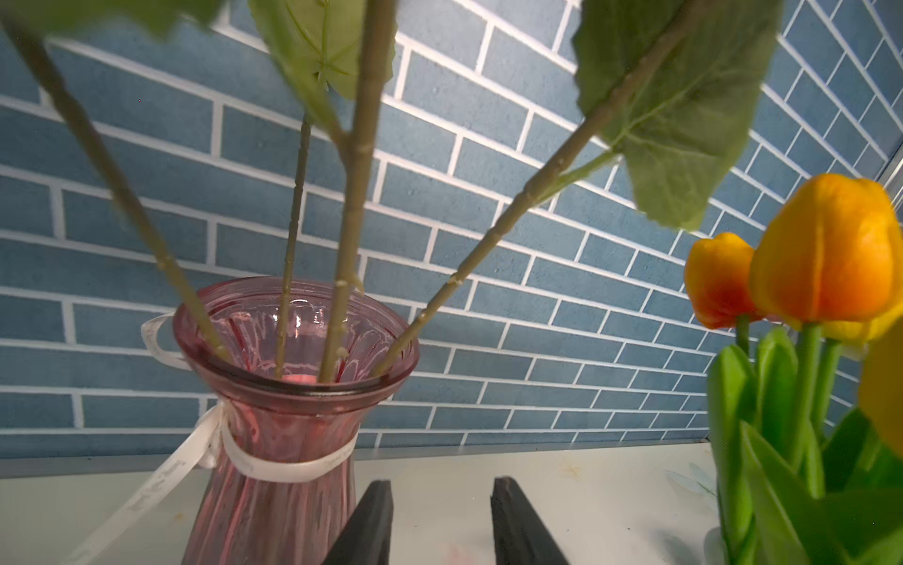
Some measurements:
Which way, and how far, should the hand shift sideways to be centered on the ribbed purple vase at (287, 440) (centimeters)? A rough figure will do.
left 6 centimeters
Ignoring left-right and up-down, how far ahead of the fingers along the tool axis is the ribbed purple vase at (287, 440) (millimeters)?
27 millimeters
